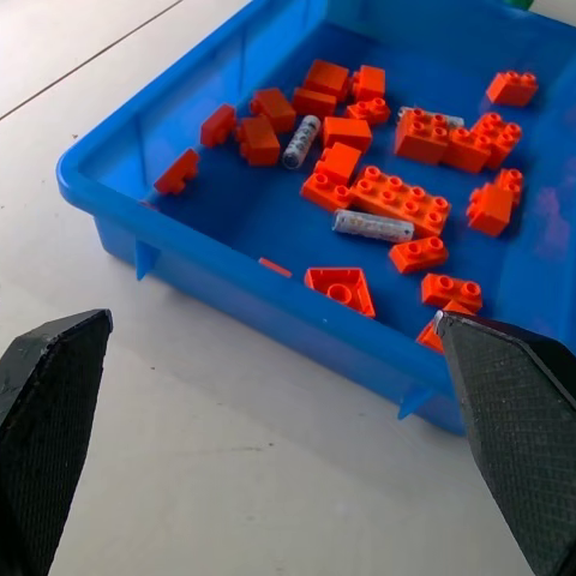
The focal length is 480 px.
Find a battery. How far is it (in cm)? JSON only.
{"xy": [349, 222], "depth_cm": 26.7}
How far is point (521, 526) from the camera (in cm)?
7.1
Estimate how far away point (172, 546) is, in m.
0.177
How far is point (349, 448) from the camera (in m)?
0.209
